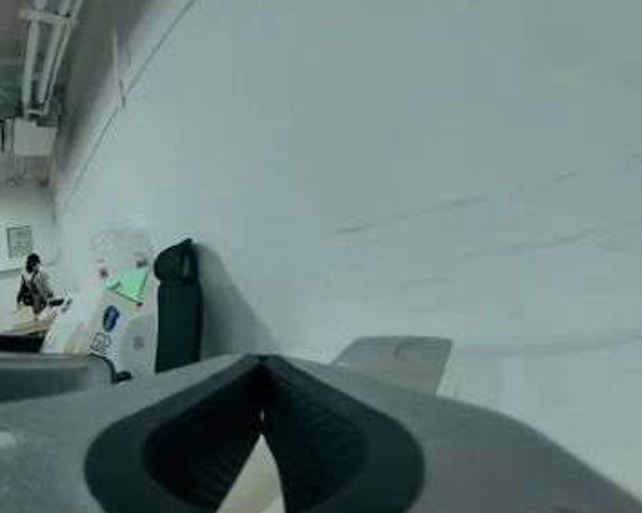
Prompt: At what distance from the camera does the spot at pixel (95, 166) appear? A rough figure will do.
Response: The spot at pixel (95, 166) sits about 67 inches away.

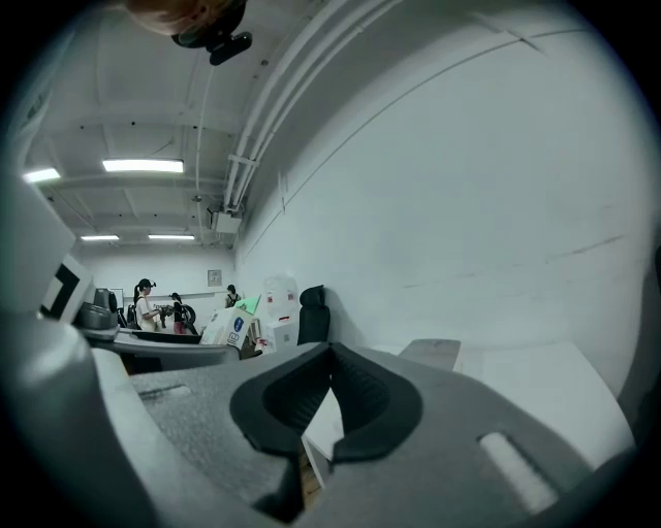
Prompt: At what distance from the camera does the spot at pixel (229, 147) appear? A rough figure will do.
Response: The spot at pixel (229, 147) sits about 79 inches away.

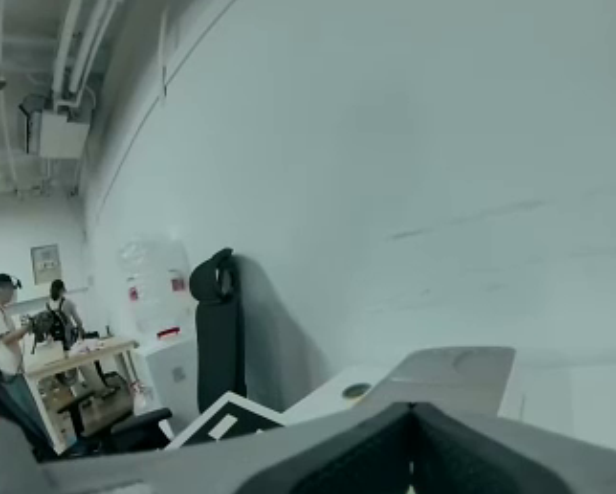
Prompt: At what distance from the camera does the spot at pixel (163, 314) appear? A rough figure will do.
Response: The spot at pixel (163, 314) sits about 53 inches away.

